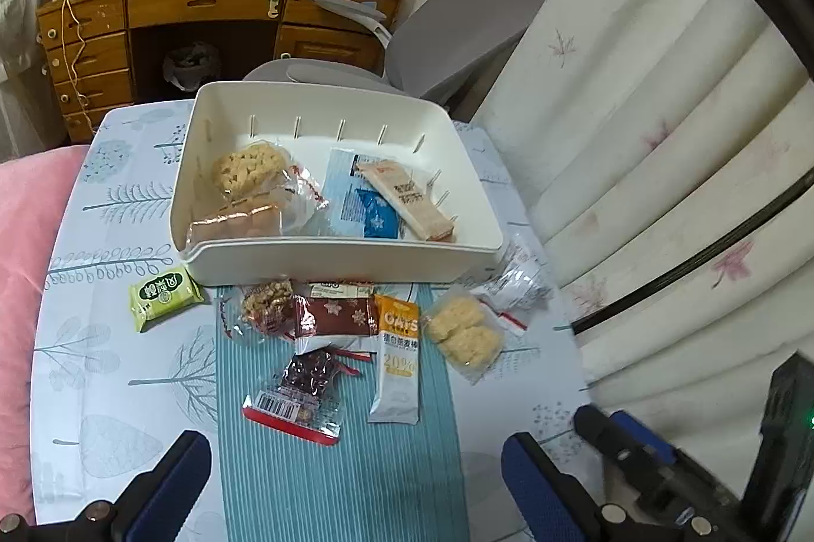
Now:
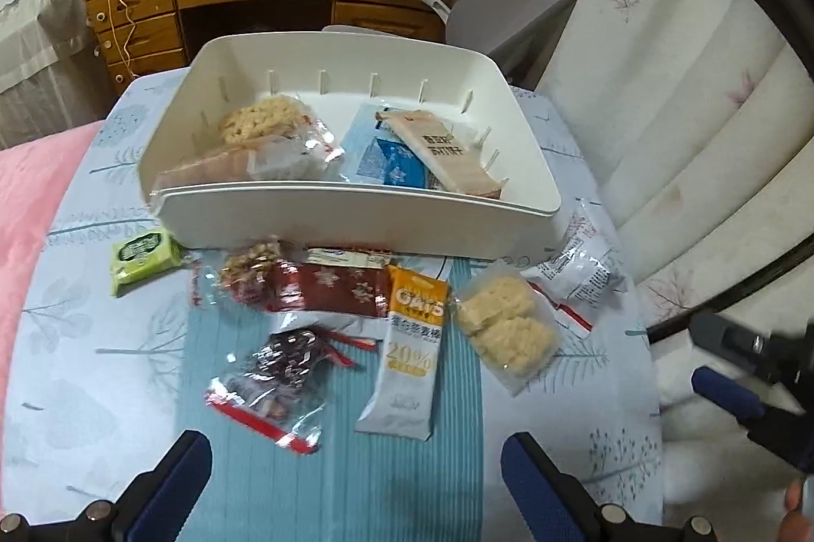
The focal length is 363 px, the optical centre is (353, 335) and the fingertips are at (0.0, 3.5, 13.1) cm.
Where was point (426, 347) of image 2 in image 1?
[409, 355]
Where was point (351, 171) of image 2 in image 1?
[335, 216]
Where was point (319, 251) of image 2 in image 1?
[319, 286]
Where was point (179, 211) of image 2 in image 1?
[211, 260]
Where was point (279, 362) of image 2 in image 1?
[303, 378]
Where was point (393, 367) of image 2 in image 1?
[389, 372]
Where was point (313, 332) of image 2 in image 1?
[327, 351]
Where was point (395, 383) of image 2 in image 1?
[392, 384]
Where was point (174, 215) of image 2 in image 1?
[205, 262]
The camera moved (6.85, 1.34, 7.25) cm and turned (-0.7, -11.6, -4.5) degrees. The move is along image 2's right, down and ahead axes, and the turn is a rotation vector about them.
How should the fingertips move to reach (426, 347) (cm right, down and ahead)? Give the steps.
In image 1: (409, 355)
Lens distortion: small
With the camera's turn undone = (409, 355) rotated by (0.7, 11.6, 4.5) degrees = (486, 359)
Shift in x = 486 - 426 = 60 px
Pixels from centre = 486 - 353 = 133 px
Depth = (focal length * move right - pixels from centre * move ahead) / shift = (363 * 6.85 - 133 * 7.25) / 60 = (2486.55 - 964.25) / 60 = 1522.3 / 60 = 25.4 cm
Right of the camera = (x - centre x) * depth / focal length = (426 - 353) * 25.4 / 363 = 5.1 cm
Down from the camera = (y - centre y) * depth / focal length = (347 - 335) * 25.4 / 363 = 0.8 cm
From the fingertips = (right, down, depth) - fingertips = (5.1, 0.8, 25.4) - (0.0, 3.5, 13.1) = (5.1, -2.7, 12.3) cm
Between the fingers? no
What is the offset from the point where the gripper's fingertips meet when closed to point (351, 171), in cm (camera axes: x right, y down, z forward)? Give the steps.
In image 1: (335, 216)
Lens distortion: small
With the camera's turn undone = (335, 216) rotated by (0.7, 11.6, 4.5) degrees = (419, 211)
Shift in x = 419 - 351 = 68 px
Pixels from centre = 419 - 353 = 66 px
Depth = (focal length * move right - pixels from centre * move ahead) / shift = (363 * 6.85 - 66 * 7.25) / 68 = (2486.55 - 478.5) / 68 = 2008.05 / 68 = 29.5 cm
Right of the camera: about -0.2 cm
Down from the camera: about -14.5 cm
From the fingertips = (right, down, depth) - fingertips = (-0.2, -14.5, 29.5) - (0.0, 3.5, 13.1) = (-0.2, -18.0, 16.4) cm
Between the fingers? no
